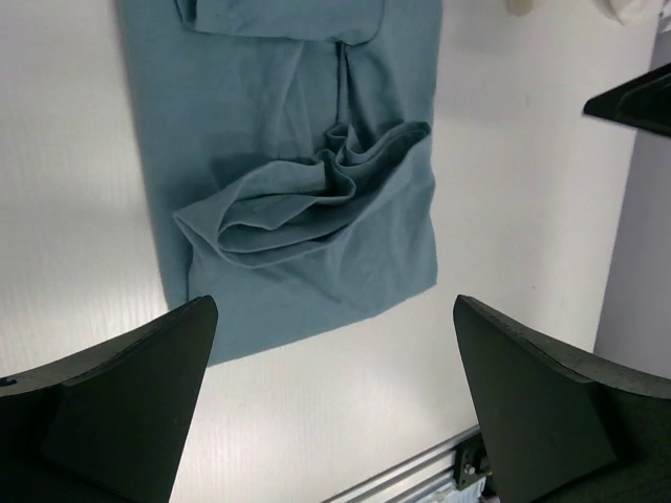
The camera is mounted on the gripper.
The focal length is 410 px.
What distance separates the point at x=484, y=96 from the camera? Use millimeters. Around 410 mm.
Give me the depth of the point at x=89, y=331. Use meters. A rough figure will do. 0.28 m, roughly.
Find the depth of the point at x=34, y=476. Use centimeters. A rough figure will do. It's roughly 7 cm from the lens.
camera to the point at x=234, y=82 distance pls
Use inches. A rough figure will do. Approximately 10 in.
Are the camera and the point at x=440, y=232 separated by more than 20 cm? Yes
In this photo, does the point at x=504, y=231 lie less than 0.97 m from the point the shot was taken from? Yes
